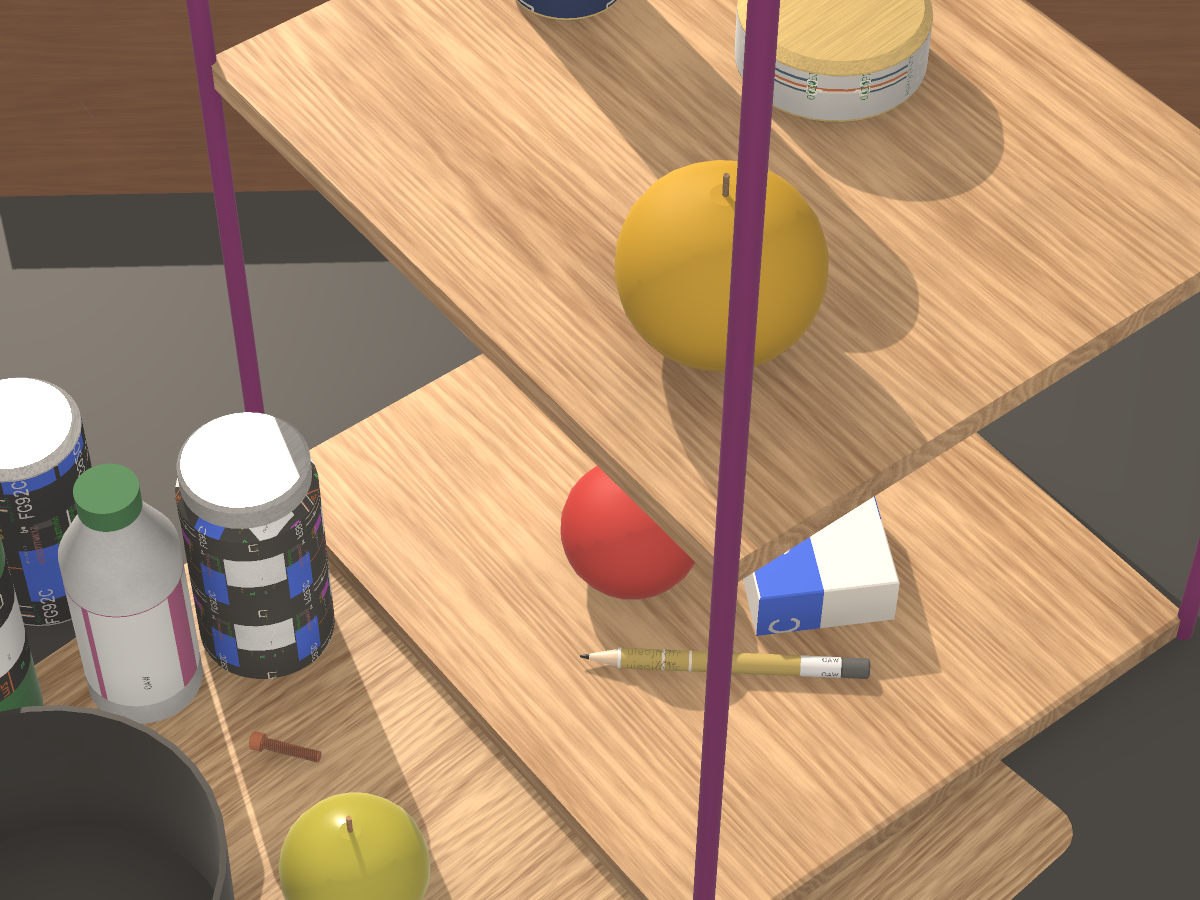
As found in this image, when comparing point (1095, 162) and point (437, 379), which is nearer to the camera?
point (1095, 162)

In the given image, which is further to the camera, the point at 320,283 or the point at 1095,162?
the point at 320,283

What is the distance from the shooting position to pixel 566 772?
4.215 ft

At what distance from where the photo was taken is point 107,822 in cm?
127.1

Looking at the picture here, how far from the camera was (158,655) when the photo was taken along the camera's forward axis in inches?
50.48

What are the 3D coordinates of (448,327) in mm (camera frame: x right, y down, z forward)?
(-84, -68, 1493)

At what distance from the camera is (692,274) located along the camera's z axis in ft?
3.321

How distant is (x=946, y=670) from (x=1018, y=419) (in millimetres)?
187

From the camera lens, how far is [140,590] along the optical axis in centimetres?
124.3

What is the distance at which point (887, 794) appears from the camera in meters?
1.277

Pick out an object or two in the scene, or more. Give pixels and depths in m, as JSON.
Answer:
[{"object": "bottle", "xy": [129, 599], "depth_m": 1.244}, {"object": "bolt", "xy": [282, 747], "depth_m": 1.301}]

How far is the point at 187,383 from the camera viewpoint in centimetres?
146.5

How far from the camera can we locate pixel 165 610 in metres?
1.264

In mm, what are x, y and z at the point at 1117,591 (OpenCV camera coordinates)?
(262, 72, 1358)

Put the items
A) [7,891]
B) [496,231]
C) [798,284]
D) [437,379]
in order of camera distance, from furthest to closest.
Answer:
[437,379]
[7,891]
[496,231]
[798,284]

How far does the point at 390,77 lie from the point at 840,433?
27.8 cm

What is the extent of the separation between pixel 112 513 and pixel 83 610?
6.5 cm

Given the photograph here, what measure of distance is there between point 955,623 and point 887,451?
12.69 inches
